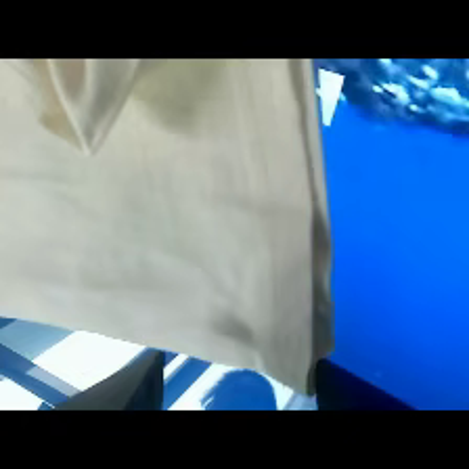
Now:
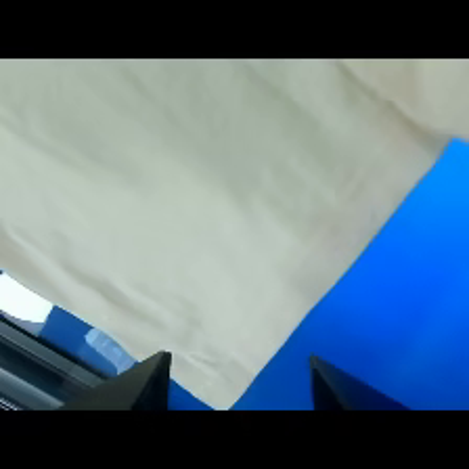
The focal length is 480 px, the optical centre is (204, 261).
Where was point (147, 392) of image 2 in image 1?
on the gripper
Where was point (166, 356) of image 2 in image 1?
on the gripper
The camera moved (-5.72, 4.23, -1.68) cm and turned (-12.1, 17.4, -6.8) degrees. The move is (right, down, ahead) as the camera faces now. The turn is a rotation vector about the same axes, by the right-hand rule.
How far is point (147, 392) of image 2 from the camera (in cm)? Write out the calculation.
In image 1: it moves with the camera, so can't triangulate
Depth ≈ 13.4 cm
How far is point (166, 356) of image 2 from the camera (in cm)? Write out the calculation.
In image 1: it moves with the camera, so can't triangulate
Depth ≈ 15.9 cm
